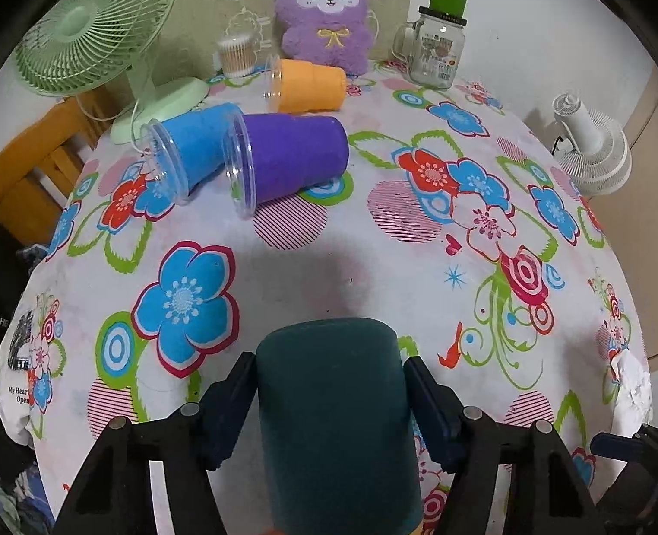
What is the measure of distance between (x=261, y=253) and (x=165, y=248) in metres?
0.082

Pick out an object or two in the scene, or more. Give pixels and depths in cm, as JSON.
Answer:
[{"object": "purple cup", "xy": [291, 160], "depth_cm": 15.6}, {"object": "orange cup", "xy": [309, 89], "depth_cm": 22.3}, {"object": "floral cloth", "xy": [309, 267], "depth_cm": 17.1}, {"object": "blue cup", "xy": [188, 151], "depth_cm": 16.2}, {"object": "teal cup", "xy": [337, 424], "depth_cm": 7.8}]

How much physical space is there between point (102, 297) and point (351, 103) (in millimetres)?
331

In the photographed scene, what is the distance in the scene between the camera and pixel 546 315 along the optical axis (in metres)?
0.158

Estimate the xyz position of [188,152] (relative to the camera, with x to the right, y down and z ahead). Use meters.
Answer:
(-0.102, -0.086, 0.161)

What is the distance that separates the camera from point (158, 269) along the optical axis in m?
0.169

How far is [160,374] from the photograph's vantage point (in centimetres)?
13.4

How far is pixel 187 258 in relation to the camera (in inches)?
6.84

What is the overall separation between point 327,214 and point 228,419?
0.152 metres

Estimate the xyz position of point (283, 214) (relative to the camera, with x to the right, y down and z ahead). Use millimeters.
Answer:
(-33, -39, 191)

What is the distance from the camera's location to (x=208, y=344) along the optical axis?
145 mm

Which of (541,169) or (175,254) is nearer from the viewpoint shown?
(175,254)

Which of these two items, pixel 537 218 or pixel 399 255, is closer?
pixel 399 255

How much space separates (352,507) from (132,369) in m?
0.159

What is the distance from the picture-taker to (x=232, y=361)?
141mm

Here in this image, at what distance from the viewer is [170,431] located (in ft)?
0.191

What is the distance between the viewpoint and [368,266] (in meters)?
0.173

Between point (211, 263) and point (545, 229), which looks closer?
point (211, 263)
